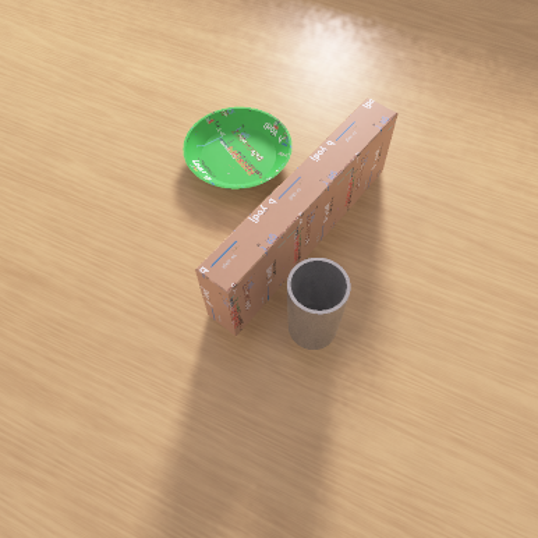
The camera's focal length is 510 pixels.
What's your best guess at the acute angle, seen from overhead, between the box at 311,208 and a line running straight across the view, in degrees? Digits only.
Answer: 51
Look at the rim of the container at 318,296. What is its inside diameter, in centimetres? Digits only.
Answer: 3.6
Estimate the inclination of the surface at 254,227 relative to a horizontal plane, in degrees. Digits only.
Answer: 0
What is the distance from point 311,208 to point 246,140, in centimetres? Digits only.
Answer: 15.2
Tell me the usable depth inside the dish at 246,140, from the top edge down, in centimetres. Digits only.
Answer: 1.3
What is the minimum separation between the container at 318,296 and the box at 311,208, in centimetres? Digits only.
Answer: 2.0
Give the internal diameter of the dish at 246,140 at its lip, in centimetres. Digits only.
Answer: 9.5
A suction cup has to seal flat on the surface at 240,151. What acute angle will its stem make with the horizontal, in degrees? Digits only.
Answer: 90
